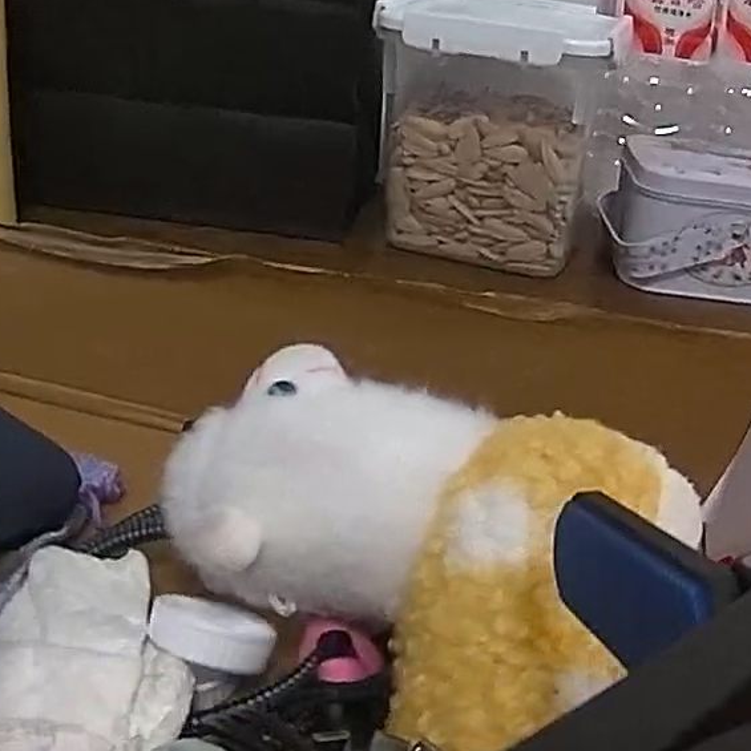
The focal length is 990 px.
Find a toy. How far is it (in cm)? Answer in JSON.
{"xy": [342, 496], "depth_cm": 20.4}
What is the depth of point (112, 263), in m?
0.332
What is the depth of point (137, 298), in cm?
33.5
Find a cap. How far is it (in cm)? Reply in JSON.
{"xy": [223, 640], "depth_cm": 21.4}
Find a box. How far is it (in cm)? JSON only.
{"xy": [703, 225], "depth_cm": 45.4}
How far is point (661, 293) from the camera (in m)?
0.472
